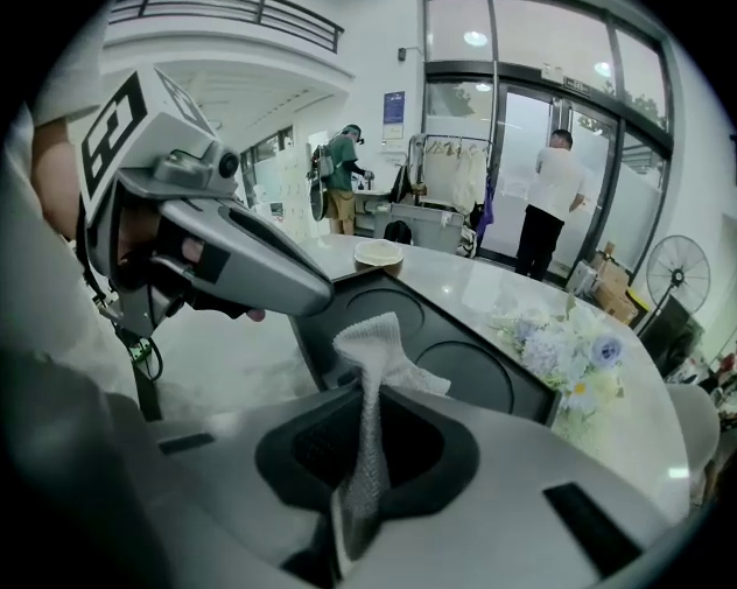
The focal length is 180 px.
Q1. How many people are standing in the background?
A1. There are two people standing in the background.

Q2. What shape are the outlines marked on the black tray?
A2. Round, like circles

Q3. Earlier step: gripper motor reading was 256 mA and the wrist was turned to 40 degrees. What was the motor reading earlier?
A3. 256 mA

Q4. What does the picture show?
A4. A gripper holds a pale textured cloth over a black tray on a white table, with flowers on the table and two people standing in the background.

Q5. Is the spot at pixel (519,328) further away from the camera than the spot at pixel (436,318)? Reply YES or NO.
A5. YES

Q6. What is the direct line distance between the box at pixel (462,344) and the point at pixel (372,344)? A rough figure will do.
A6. 9 cm

